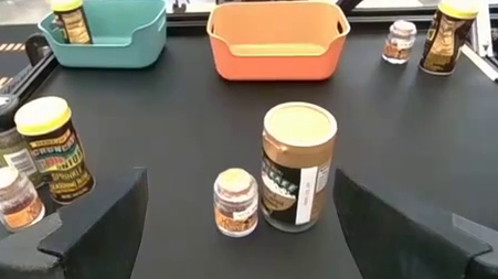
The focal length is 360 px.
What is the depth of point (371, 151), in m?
0.425
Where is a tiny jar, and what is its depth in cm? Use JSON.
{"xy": [234, 184], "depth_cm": 31.8}
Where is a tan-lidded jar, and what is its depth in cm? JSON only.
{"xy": [298, 122], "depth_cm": 29.7}
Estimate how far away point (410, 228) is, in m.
0.070
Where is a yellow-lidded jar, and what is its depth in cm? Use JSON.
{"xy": [43, 117], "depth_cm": 33.6}
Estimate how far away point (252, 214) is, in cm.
33.2
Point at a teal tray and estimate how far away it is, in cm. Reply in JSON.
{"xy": [127, 19], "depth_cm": 69.2}
